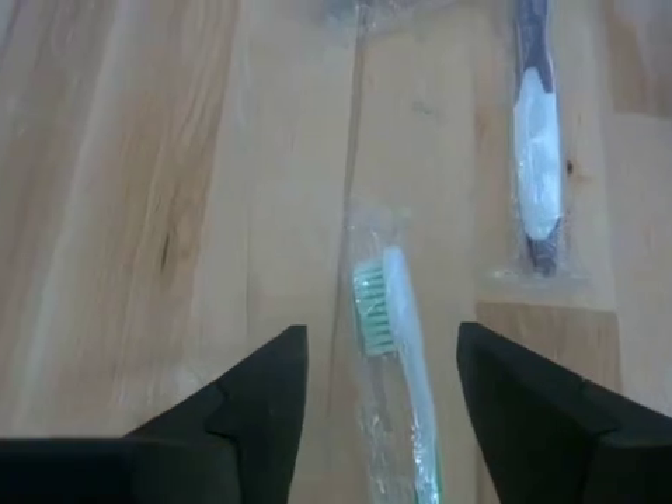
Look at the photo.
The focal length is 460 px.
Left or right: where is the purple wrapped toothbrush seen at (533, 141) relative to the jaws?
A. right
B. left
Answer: A.
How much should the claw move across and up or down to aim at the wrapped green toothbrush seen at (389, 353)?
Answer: 0.3 cm right and 1.8 cm down
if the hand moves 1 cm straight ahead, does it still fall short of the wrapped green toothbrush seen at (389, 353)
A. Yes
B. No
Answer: A.
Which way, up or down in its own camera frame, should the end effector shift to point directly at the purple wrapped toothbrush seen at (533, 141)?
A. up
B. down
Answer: A.
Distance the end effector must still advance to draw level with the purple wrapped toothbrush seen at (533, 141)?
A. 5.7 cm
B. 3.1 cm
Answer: A.
